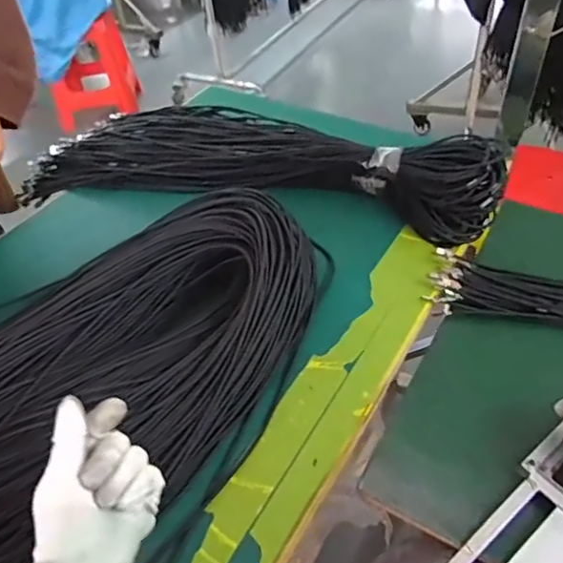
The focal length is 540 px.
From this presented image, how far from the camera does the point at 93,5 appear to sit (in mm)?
2176

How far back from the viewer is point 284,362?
23.07 inches

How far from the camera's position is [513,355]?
1.954ft

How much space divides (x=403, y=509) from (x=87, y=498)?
281 millimetres

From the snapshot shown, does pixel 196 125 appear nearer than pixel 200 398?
No

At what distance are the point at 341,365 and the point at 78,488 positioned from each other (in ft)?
0.990

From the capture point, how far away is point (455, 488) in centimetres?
51.4

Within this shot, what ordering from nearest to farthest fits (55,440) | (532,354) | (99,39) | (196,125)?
(55,440) < (532,354) < (196,125) < (99,39)

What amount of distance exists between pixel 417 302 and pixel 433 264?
6.6 centimetres

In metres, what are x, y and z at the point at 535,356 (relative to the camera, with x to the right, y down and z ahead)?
(0.277, 0.082, 0.591)

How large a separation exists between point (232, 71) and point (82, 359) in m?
2.087

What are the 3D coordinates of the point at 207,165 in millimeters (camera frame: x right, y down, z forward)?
(-113, -178, 832)

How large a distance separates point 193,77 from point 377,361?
2.182 metres

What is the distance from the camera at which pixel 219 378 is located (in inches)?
21.53

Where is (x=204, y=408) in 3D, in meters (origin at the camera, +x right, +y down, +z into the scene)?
(-0.075, 0.125, 0.534)

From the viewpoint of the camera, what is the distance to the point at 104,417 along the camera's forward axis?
0.410 metres

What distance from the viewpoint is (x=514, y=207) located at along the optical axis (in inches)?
30.95

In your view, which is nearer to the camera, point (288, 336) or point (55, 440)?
point (55, 440)

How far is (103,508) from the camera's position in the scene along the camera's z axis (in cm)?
38.4

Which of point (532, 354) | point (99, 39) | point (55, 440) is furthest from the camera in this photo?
point (99, 39)

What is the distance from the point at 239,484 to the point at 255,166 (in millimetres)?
473

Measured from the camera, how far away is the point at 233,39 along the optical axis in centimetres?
239.4

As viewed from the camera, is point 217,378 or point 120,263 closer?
point 217,378
